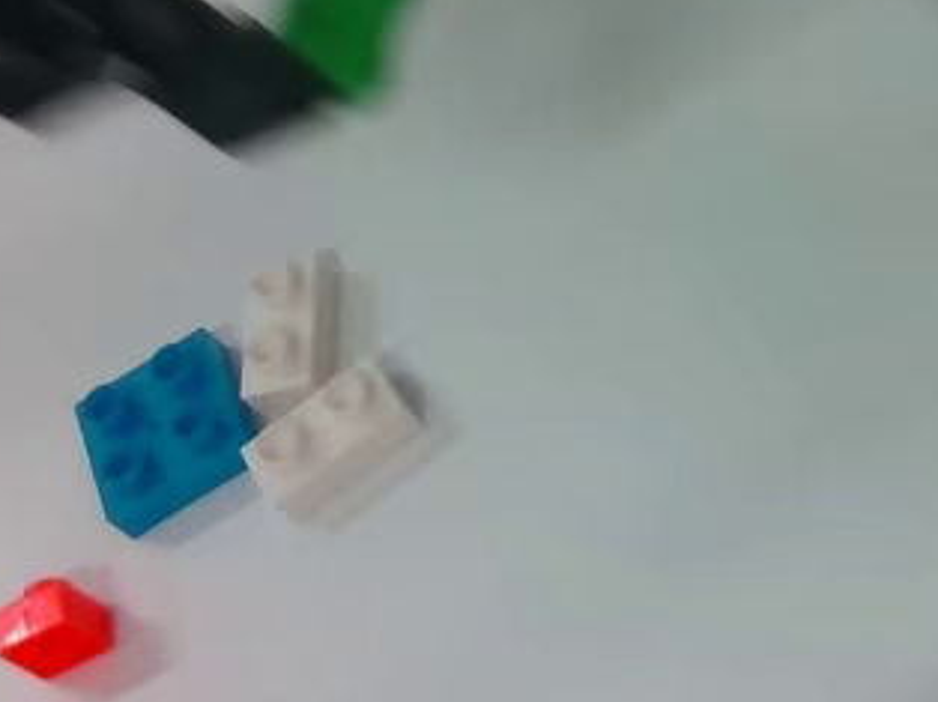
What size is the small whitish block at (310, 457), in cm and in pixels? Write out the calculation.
True size ≈ 3.1 cm
Endpoints: (264, 492), (396, 394)
Size in the image = √((396 - 264)² + (492 - 394)²) = 164 px
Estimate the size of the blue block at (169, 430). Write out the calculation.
True size ≈ 3.2 cm
Endpoints: (93, 476), (237, 391)
Size in the image = √((237 - 93)² + (476 - 391)²) = 167 px
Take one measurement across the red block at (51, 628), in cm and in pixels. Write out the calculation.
True size ≈ 1.8 cm
Endpoints: (30, 586), (71, 668)
Size in the image = √((71 - 30)² + (668 - 586)²) = 92 px
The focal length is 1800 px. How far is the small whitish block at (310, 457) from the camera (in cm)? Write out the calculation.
Distance from the camera = focal length × true size / size in the image = 1800 × 3.1 / 164 = 34.0 cm
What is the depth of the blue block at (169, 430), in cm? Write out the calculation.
Distance from the camera = focal length × true size / size in the image = 1800 × 3.2 / 167 = 34.5 cm
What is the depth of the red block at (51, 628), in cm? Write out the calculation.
Distance from the camera = focal length × true size / size in the image = 1800 × 1.8 / 92 = 35.2 cm
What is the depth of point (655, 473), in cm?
32.9
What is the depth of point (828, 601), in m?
0.31
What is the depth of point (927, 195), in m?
0.34
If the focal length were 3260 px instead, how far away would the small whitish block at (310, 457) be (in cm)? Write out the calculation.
Distance from the camera = focal length × true size / size in the image = 3260 × 3.1 / 164 = 61.6 cm
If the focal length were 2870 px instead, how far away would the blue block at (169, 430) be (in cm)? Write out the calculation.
Distance from the camera = focal length × true size / size in the image = 2870 × 3.2 / 167 = 55.0 cm
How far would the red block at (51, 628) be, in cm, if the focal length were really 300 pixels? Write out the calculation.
Distance from the camera = focal length × true size / size in the image = 300 × 1.8 / 92 = 5.9 cm
